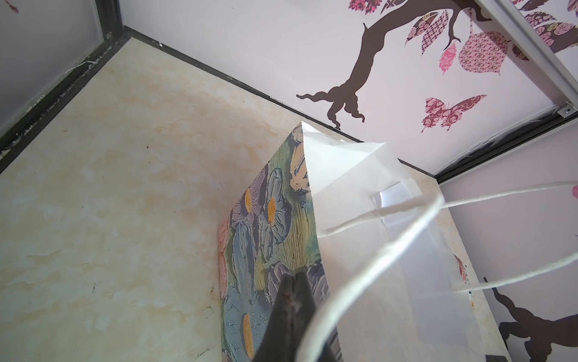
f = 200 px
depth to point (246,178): 42.2 centimeters
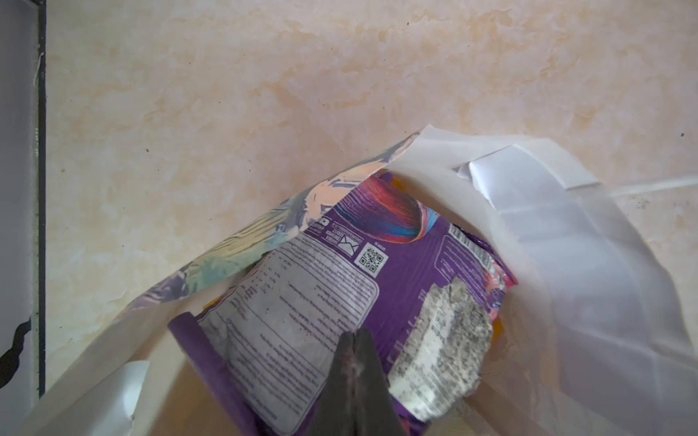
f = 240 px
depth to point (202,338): 9.4 centimeters
